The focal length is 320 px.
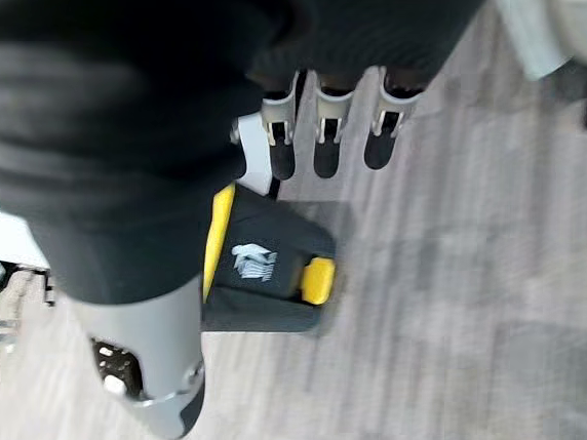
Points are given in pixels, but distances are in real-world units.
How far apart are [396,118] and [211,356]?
1.028 meters

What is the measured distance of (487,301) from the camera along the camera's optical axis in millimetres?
615

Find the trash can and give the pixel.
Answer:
(265,267)

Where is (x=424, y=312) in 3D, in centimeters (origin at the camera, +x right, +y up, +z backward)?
(26.4, -18.8, -67.2)

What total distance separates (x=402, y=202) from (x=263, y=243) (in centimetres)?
33.7

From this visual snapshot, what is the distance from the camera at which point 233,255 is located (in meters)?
0.662

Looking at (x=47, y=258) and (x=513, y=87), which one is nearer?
(x=47, y=258)

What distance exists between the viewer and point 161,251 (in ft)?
0.211

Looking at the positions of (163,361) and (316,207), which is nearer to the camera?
(163,361)

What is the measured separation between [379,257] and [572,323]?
34.0cm

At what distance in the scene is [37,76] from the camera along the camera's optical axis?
1.71 inches

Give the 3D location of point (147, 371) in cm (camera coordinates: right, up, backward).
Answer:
(-3.7, -3.9, -7.8)

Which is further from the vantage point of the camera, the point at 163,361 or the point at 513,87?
the point at 513,87

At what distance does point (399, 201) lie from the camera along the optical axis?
78.0cm

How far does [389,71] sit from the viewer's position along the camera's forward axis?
0.329ft

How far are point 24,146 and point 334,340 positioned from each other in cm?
79.3

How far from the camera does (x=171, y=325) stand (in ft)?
0.244

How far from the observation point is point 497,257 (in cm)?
62.9
